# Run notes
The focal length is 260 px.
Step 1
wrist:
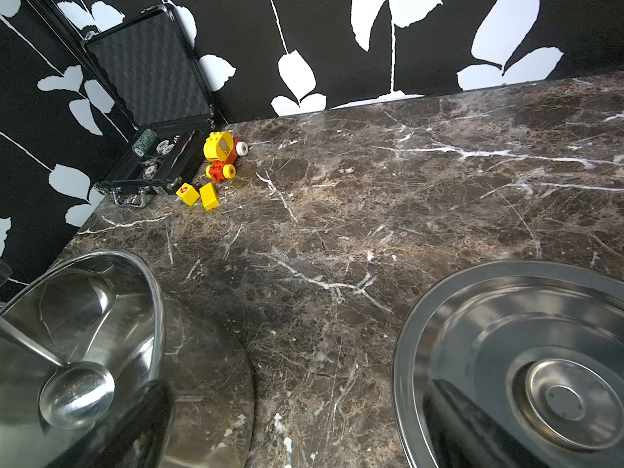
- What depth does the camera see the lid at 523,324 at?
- 10.4 inches
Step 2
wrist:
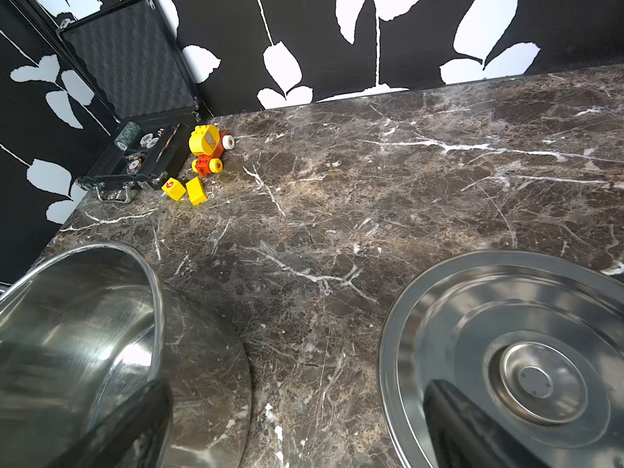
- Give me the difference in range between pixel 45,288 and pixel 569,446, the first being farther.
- 1.3 inches
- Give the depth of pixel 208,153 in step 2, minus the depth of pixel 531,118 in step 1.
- 3.4 inches
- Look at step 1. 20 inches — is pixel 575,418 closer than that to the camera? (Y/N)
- Y
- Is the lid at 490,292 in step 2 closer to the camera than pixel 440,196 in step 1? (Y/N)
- Y
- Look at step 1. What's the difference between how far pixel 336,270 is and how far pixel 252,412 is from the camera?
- 3.5 inches
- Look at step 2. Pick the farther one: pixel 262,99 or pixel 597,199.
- Pixel 262,99
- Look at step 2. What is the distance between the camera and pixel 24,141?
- 21.3 inches
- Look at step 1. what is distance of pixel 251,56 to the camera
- 20.8 inches
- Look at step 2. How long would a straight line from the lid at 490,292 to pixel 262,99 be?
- 21.4 inches
